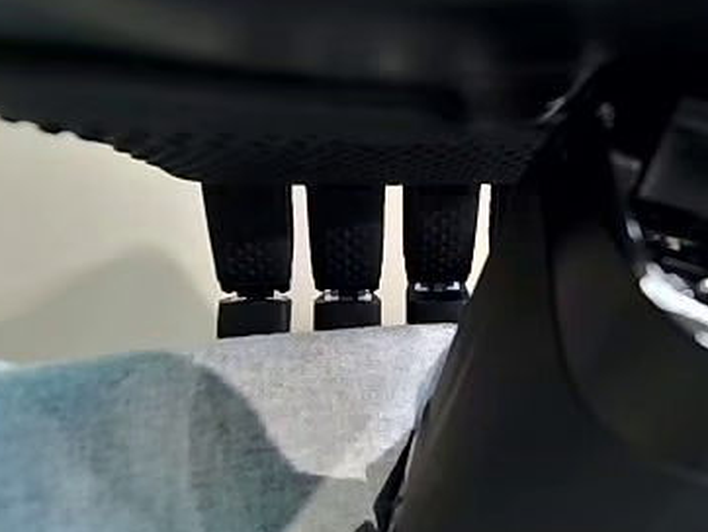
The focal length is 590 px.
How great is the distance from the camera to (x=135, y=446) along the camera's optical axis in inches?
5.10

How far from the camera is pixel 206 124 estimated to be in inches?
3.15

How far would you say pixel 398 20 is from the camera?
6.0 centimetres

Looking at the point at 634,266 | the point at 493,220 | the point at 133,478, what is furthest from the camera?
the point at 133,478

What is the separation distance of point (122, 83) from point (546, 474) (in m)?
0.07

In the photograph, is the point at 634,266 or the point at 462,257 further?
the point at 462,257

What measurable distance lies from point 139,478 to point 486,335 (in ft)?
0.28

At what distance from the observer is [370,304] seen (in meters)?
0.14

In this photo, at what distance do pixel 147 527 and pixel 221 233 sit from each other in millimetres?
61

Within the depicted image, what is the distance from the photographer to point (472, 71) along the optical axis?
6.3 centimetres

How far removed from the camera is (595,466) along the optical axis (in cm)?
6.8

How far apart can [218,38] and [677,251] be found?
2.26 inches

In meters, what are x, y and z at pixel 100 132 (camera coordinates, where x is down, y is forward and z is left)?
(-0.018, 0.083, 0.034)

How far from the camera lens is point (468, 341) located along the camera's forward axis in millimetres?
80

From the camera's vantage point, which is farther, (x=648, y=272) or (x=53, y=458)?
(x=53, y=458)

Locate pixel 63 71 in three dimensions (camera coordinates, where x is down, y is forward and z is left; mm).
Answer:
(-23, 72, 34)

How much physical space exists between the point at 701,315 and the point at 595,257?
1.2 cm

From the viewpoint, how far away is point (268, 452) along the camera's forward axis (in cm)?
13.0

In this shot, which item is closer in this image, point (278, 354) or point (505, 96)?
point (505, 96)

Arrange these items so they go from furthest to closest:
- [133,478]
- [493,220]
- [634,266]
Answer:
[133,478], [493,220], [634,266]

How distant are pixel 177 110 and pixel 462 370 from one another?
5.1 cm

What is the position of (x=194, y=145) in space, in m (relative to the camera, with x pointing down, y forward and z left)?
(-0.017, 0.087, 0.023)

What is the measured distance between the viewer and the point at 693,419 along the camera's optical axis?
0.06 metres
